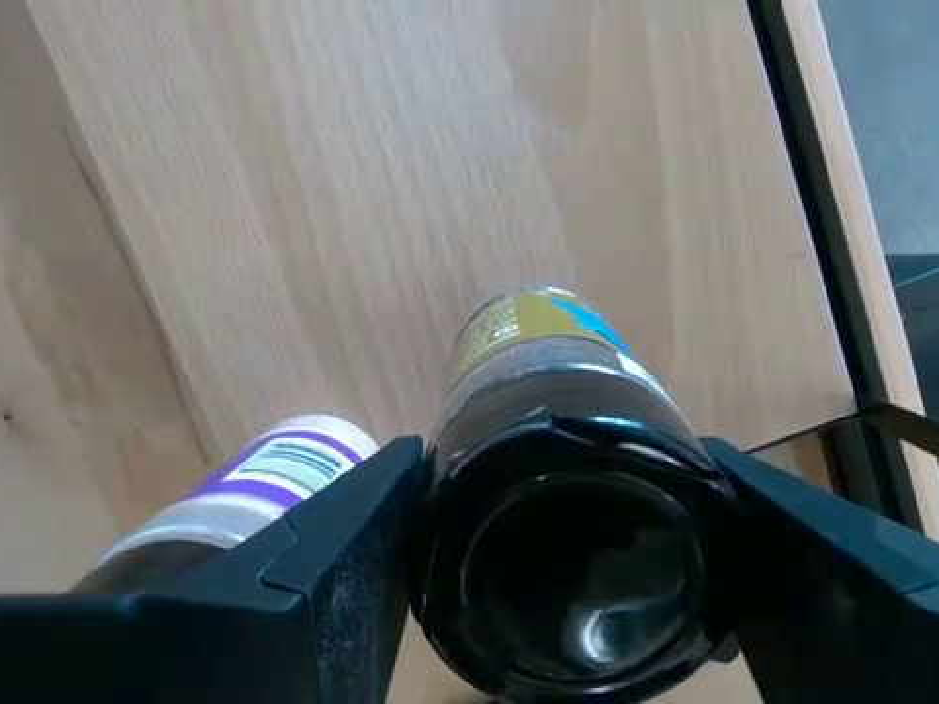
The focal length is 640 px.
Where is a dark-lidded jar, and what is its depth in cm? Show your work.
Pixel: (552, 491)
Edge pixels: (430, 490), (731, 504)
Size in pixels = sqrt((731 - 430)^2 + (504 - 490)^2) = 301 px
Actual size ≈ 3.9 cm
Distance from the camera = focal length * actual size / size in pixels = 640 * 3.9 / 301 = 8.3 cm
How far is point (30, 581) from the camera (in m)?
0.250
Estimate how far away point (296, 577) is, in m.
0.060
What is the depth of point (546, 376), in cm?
10.0
